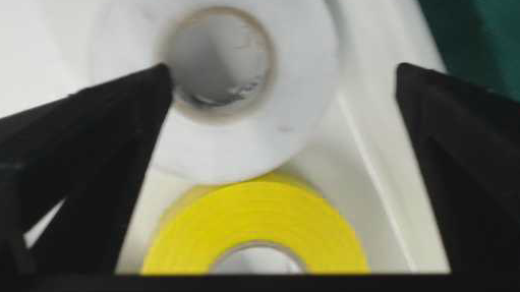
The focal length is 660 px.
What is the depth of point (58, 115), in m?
0.113
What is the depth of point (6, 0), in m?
0.215
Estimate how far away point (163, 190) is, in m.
0.224
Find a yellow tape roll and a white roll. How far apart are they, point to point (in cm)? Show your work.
Yellow tape roll: pixel (273, 210), depth ~ 21.0 cm
White roll: pixel (221, 10), depth ~ 20.7 cm
Difference across the image ~ 6.5 cm
Depth difference = 21.0 - 20.7 = 0.3 cm
Total distance = sqrt(difference across the image**2 + depth difference**2) = sqrt(6.5**2 + 0.3**2) = 6.5 cm
